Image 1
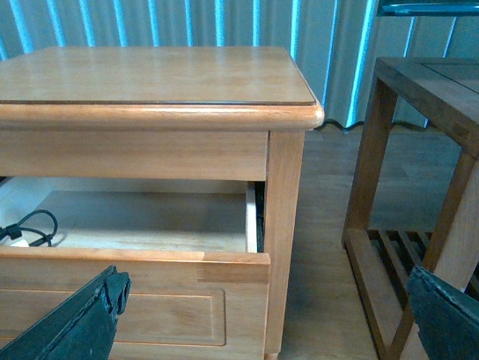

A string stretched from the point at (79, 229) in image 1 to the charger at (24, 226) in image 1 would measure 8.3 cm.
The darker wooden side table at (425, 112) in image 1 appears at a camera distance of 49.0 cm.
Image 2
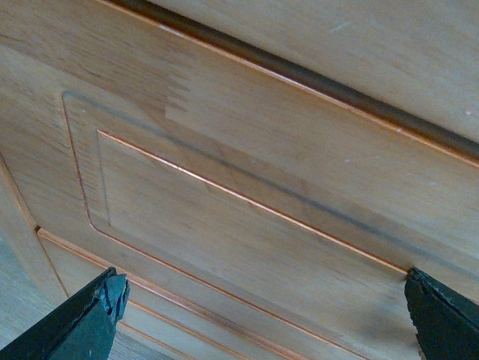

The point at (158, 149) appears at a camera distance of 9.6 cm.
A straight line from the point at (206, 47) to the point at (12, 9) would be 4.7 cm long.
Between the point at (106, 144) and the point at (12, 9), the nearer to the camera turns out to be the point at (12, 9).
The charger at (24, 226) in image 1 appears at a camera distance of 49.4 cm.
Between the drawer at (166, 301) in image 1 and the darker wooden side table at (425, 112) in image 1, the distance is 41.9 cm.
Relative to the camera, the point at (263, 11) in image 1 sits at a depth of 145.4 cm.
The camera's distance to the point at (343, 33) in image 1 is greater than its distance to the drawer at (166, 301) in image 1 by 116.6 cm.
